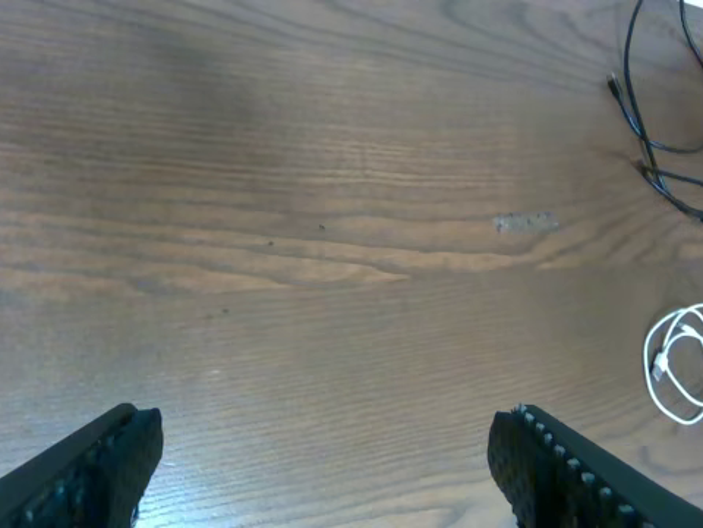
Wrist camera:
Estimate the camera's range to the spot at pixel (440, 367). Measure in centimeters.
38.6cm
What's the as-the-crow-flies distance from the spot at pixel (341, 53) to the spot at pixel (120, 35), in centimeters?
17.1cm
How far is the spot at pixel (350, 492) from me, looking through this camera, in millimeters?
335mm
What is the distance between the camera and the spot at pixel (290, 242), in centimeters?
34.7cm
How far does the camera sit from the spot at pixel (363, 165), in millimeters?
387mm
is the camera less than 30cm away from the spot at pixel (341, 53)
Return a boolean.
False
